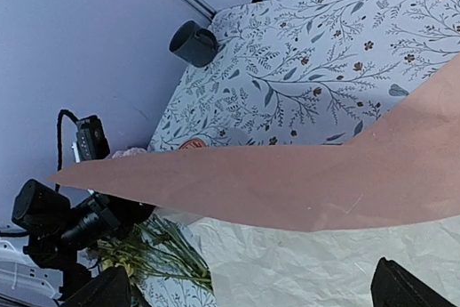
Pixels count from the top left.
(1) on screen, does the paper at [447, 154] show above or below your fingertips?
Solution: Above
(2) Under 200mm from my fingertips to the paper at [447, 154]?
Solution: No
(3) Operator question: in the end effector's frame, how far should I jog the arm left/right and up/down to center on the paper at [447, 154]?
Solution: Right: 219mm, down: 56mm
